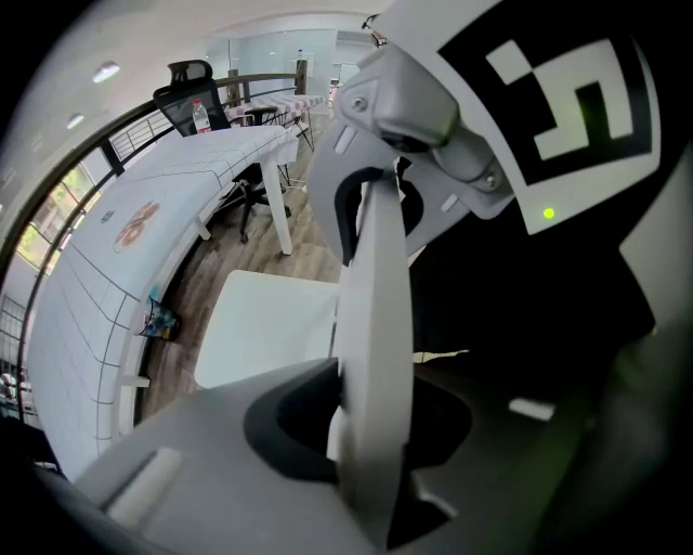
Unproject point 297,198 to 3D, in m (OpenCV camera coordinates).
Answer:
(-0.478, -0.704, 1.342)

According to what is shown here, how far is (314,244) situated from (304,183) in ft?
2.62

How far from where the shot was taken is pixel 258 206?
4.047 ft

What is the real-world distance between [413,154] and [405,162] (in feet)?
0.06

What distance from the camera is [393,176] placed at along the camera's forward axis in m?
0.10

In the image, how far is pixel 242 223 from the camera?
1.01 metres

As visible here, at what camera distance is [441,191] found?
0.313 ft

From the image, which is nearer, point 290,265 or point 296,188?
point 290,265

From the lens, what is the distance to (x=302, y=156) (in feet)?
5.77

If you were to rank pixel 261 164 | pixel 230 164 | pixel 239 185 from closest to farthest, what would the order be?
pixel 230 164, pixel 261 164, pixel 239 185

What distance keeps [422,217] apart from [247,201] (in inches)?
53.60

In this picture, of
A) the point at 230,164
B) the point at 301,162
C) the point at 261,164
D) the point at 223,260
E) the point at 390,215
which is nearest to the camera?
the point at 390,215

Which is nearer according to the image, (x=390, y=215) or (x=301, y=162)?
(x=390, y=215)

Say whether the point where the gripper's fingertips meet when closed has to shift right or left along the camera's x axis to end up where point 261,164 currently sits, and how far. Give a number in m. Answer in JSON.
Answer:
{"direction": "left", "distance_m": 0.360}

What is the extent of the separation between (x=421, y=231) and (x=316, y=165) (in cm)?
8.9

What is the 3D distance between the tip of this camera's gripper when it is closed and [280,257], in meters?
1.06

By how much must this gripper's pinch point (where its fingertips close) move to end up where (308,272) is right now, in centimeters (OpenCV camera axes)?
(-28.0, -8.6, 91.2)

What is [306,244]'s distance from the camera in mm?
1122

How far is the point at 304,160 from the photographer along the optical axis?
1.71 meters

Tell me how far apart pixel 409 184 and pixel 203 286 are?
4.149 ft

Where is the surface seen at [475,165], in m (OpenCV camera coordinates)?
(0.061, -0.055, 0.059)

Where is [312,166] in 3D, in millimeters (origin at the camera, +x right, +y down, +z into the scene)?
(-26, -75, 97)

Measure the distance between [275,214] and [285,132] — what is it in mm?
391

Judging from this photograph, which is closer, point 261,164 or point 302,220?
point 261,164

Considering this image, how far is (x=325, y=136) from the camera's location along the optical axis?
0.08 metres

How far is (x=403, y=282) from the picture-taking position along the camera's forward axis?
66mm

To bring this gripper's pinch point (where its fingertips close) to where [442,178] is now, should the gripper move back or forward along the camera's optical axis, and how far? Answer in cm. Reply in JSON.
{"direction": "back", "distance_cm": 2.5}
